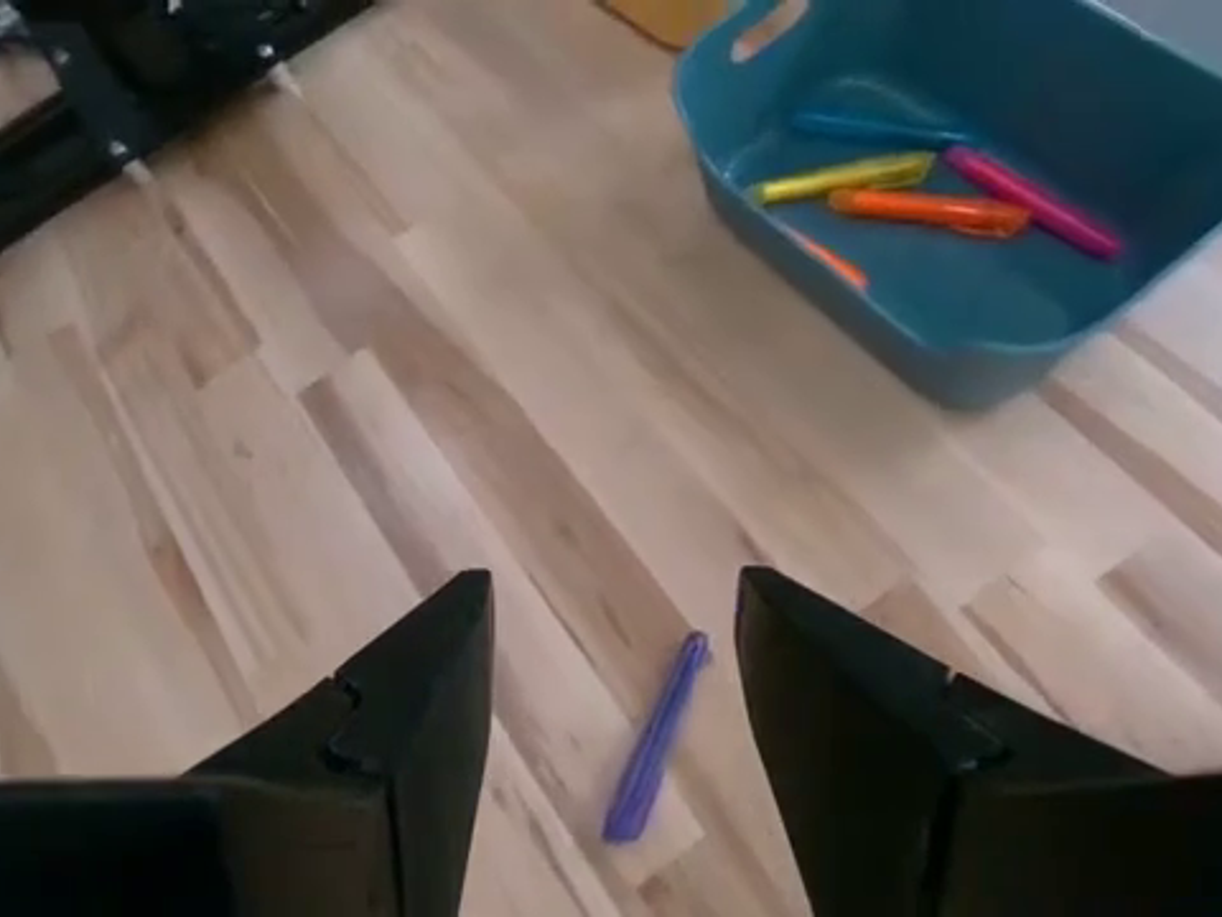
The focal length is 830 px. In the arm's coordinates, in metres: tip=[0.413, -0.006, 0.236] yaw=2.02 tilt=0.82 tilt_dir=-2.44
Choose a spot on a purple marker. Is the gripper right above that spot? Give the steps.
Purple marker: pixel (645, 767)
Spot straight below the gripper: (737, 755)
Offset right in the picture: about -0.036 m
Offset up in the picture: about -0.004 m
Picture right, in the arm's axes = (cos(yaw), sin(yaw)) = (cos(2.02), sin(2.02)) = (-0.434, 0.901)
Picture up, in the arm's axes = (-sin(yaw), cos(yaw)) = (-0.901, -0.434)
Move = offset right * picture right + offset up * picture up = -0.036 * (-0.434, 0.901) + (-0.004) * (-0.901, -0.434) = (0.019, -0.031) m
New position = tip + move = (0.413, -0.006) + (0.019, -0.031) = (0.432, -0.037) m
Distance to move = sqrt(0.019^2 + (-0.031)^2) = 0.036 m
Lined up (within 0.02 m)? 0.036 >= 0.02, so no
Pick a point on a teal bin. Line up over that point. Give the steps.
Teal bin: pixel (1075, 100)
Spot straight below the gripper: (737, 755)
Offset right in the picture: about 0.170 m
Offset up in the picture: about 0.259 m
Picture right, in the arm's axes = (cos(yaw), sin(yaw)) = (cos(2.02), sin(2.02)) = (-0.434, 0.901)
Picture up, in the arm's axes = (-sin(yaw), cos(yaw)) = (-0.901, -0.434)
Move = offset right * picture right + offset up * picture up = 0.170 * (-0.434, 0.901) + 0.259 * (-0.901, -0.434) = (-0.307, 0.041) m
New position = tip + move = (0.413, -0.006) + (-0.307, 0.041) = (0.106, 0.035) m
Distance to move = sqrt((-0.307)^2 + 0.041^2) = 0.310 m
Lined up already (within 0.02 m)? 0.310 >= 0.02, so no
